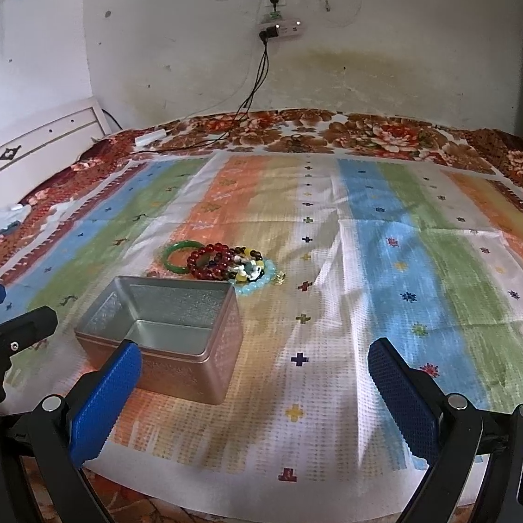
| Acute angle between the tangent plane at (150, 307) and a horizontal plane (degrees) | 86 |
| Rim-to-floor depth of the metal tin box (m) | 0.067 |
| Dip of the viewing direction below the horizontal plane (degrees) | 36 |
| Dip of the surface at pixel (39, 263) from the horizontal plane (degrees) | 0 |
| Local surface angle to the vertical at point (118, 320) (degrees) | 3 |
